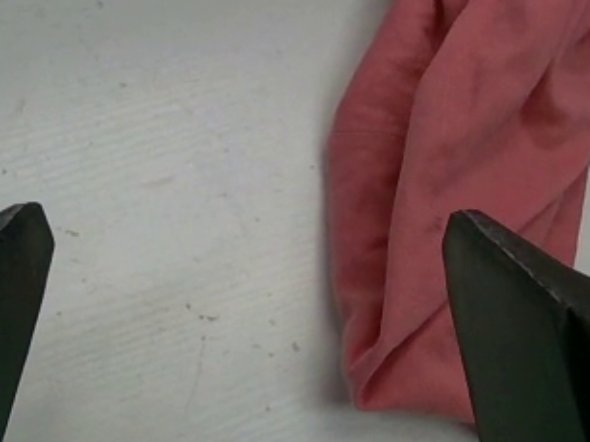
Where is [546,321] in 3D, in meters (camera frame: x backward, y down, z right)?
(-0.096, 0.012, 0.031)

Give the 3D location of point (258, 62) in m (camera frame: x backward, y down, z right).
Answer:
(-0.315, -0.067, -0.016)

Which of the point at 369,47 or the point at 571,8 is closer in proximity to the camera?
the point at 571,8

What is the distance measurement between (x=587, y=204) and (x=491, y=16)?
0.104m

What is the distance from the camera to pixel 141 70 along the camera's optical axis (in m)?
0.299

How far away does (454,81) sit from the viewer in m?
0.270

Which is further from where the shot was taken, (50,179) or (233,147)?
(233,147)

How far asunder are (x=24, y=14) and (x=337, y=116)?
0.133 m

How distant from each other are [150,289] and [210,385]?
0.129ft

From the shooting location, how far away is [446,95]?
268 millimetres

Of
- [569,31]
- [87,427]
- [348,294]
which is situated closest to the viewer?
[87,427]

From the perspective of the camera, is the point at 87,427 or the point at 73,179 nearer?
the point at 87,427

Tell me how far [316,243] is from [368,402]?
67mm

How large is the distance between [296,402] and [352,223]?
0.219 ft

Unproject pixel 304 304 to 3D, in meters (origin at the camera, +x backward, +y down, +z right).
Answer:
(-0.285, 0.030, 0.003)

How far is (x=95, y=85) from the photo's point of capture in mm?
292

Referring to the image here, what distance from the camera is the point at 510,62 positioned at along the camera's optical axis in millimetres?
274

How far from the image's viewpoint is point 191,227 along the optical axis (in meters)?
0.283

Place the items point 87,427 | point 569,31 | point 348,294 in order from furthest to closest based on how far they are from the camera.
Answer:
1. point 569,31
2. point 348,294
3. point 87,427

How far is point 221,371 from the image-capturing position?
26.9 cm

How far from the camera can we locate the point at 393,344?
24.7 cm

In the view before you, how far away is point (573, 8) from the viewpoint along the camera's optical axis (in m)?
0.289
